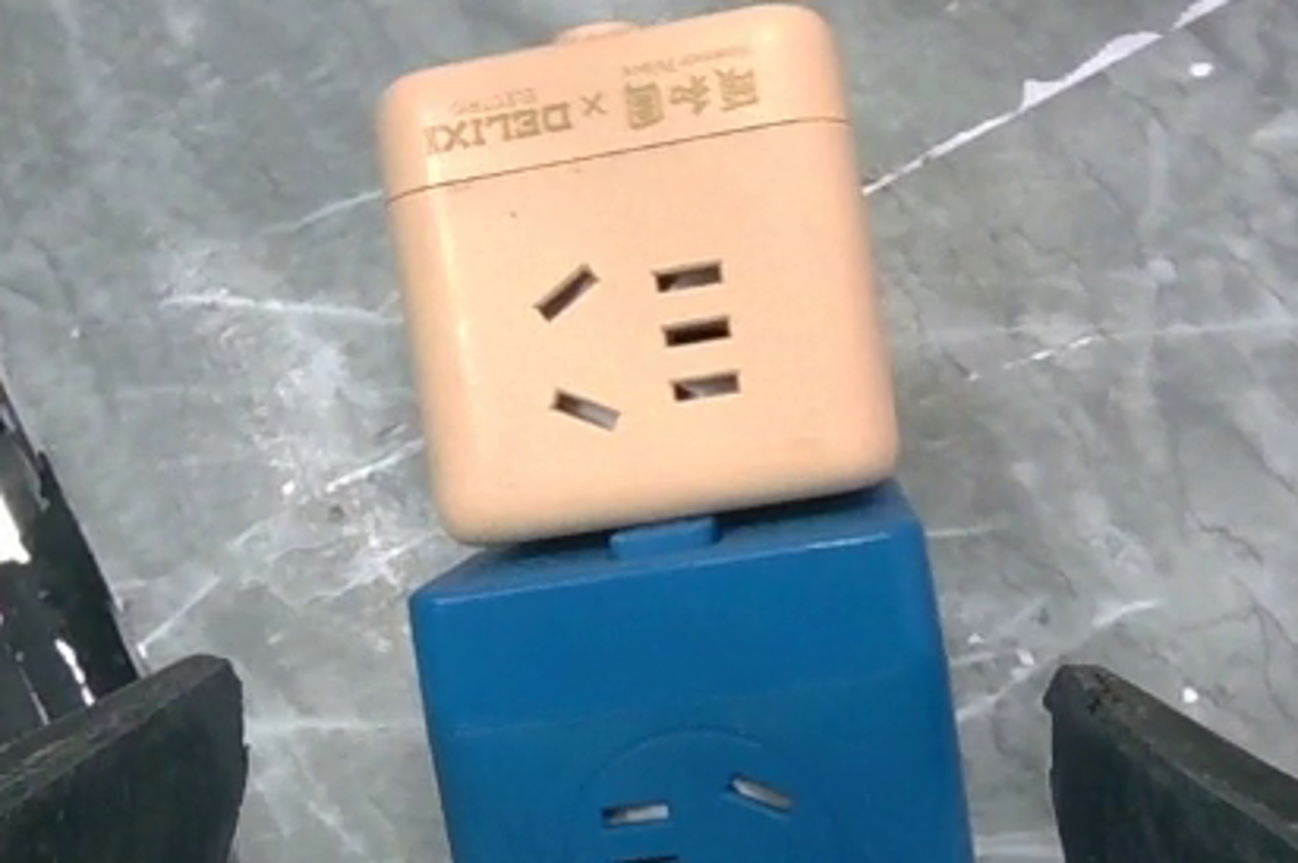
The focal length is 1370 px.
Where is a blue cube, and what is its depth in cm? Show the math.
Pixel: (682, 672)
Endpoints: (452, 837), (955, 754)
Size in pixels = √((955 − 452)² + (837 − 754)²) = 510 px
Physical size ≈ 5.7 cm
Depth = focal length × physical size / size in pixels = 1370 × 5.7 / 510 = 15.3 cm
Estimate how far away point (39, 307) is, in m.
0.23
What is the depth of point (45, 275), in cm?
22.9
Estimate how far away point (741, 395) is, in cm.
15.8
